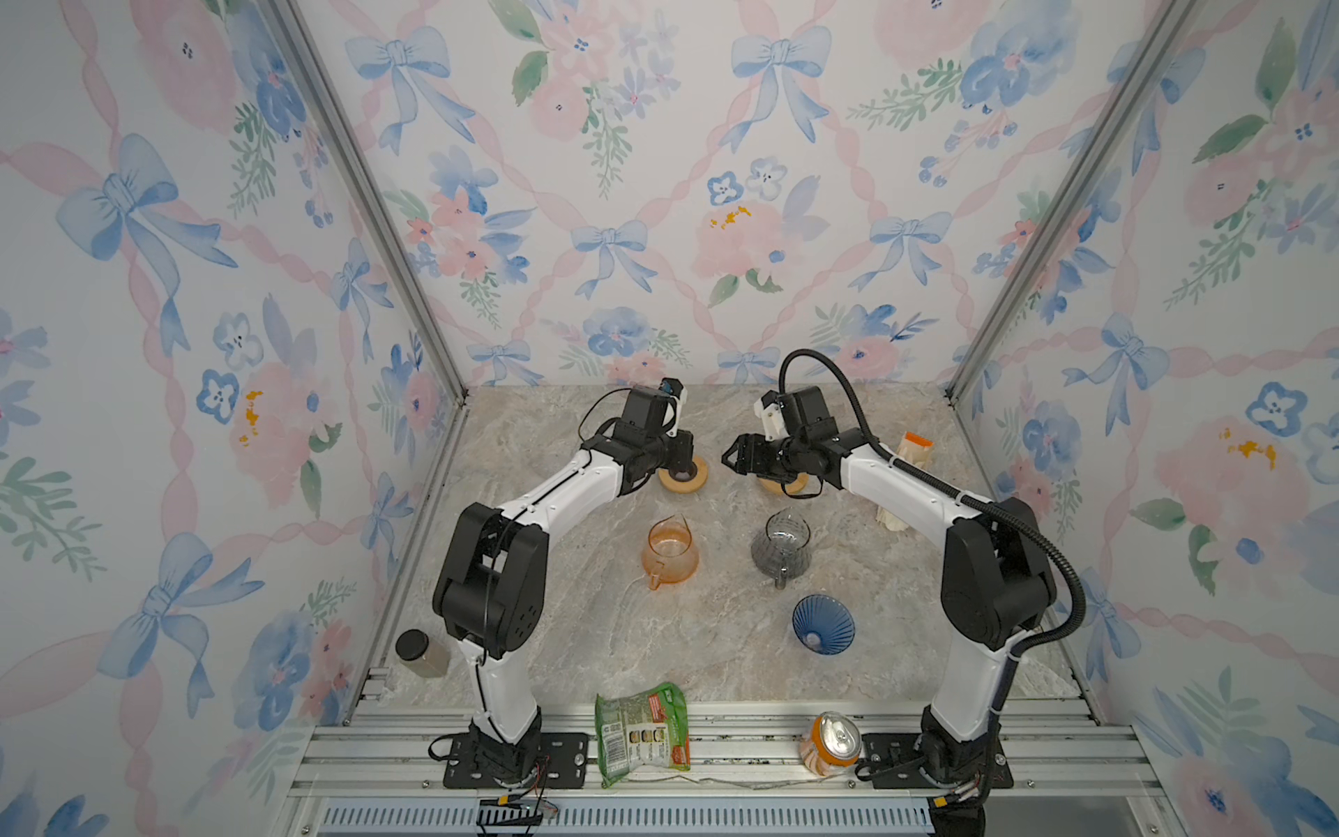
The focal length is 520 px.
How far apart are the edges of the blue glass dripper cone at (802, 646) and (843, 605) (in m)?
0.105
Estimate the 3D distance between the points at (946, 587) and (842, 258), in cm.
70.0
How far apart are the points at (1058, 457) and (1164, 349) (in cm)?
25.7
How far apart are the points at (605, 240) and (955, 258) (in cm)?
67.9
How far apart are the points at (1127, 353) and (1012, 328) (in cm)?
29.5
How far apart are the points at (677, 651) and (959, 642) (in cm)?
44.0
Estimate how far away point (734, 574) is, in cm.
94.2
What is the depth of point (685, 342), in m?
1.172
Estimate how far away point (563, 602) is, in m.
0.908
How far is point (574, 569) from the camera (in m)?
0.946
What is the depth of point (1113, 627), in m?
0.819
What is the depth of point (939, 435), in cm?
115.6
